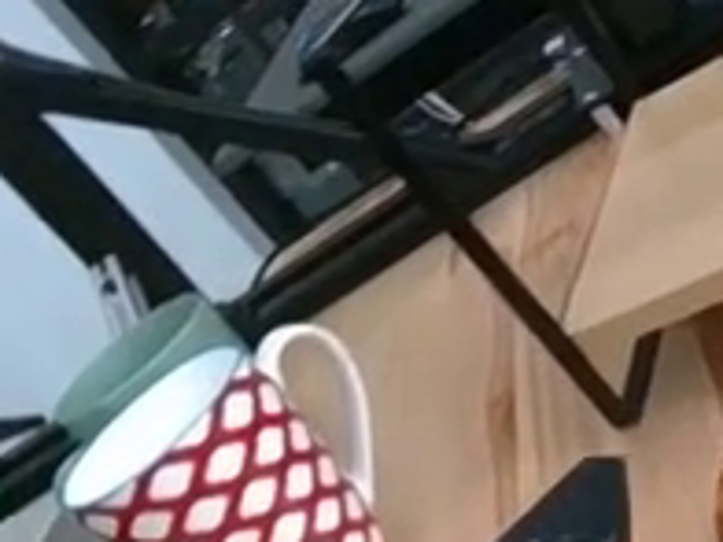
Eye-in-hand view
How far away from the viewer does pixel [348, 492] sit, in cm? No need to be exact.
It's 47 cm away.
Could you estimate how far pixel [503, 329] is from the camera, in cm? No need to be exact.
Approximately 60 cm.
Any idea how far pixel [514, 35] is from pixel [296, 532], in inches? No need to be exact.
I'd say 28 in.
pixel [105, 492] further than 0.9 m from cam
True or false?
false
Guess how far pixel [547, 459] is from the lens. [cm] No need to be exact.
Looks like 47 cm.
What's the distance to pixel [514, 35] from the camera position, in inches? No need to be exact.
About 42 in.
